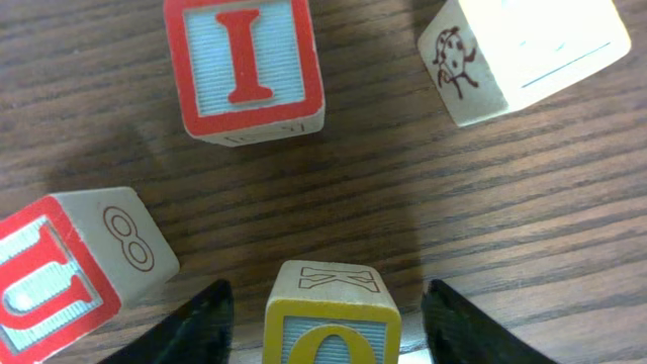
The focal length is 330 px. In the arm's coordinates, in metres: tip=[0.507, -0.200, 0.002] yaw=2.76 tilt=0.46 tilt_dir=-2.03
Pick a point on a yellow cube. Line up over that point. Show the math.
Yellow cube: pixel (334, 322)
Where the gripper would land: (322, 298)
Error right in the image ≈ 0.002 m
Error up in the image ≈ 0.004 m
Image right, in the arm's axes = (cos(yaw), sin(yaw)) = (cos(2.76), sin(2.76)) = (-0.928, 0.372)
Image up, in the arm's axes = (-sin(yaw), cos(yaw)) = (-0.372, -0.928)
Move = error right · image right + error up · image up = 0.002 · (-0.928, 0.372) + 0.004 · (-0.372, -0.928) = (-0.003, -0.003) m
New position = tip + move = (0.507, -0.200) + (-0.003, -0.003) = (0.504, -0.203) m
Length of the move = √((-0.003)² + (-0.003)²) = 0.004 m
Lined up before the move (within 0.02 m)? 0.004 < 0.02, so yes
